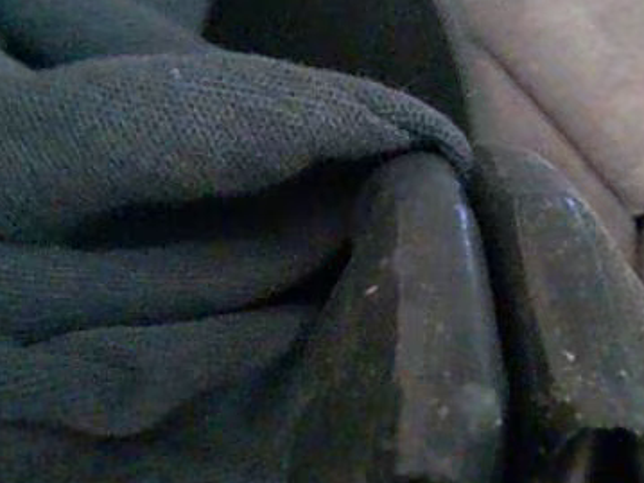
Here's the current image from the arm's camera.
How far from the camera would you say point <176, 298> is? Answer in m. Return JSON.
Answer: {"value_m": 0.090}
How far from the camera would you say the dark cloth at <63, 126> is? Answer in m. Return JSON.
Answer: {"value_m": 0.082}
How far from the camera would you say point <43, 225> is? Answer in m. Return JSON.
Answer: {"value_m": 0.086}
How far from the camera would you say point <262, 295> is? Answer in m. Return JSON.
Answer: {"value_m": 0.093}
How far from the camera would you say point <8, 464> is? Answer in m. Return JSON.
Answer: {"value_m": 0.082}
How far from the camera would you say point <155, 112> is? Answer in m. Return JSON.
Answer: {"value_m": 0.080}
